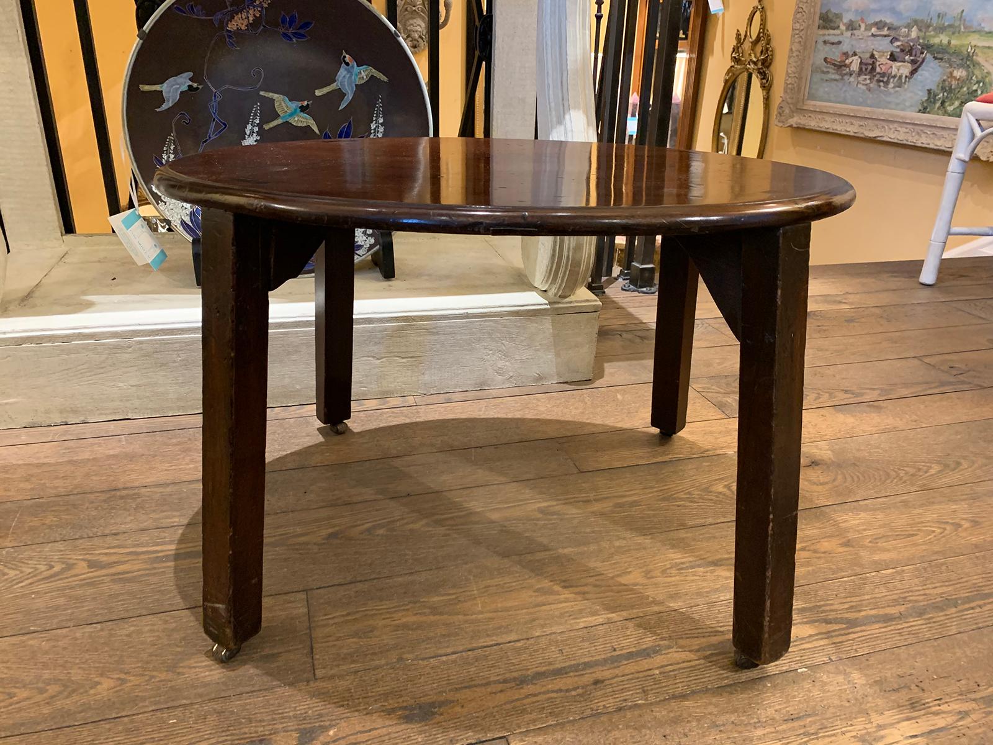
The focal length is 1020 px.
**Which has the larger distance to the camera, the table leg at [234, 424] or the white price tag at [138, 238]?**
the white price tag

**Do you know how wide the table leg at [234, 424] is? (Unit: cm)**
5.9 centimeters

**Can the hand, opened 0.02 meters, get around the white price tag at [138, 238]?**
no

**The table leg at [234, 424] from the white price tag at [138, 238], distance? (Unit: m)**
0.579 meters

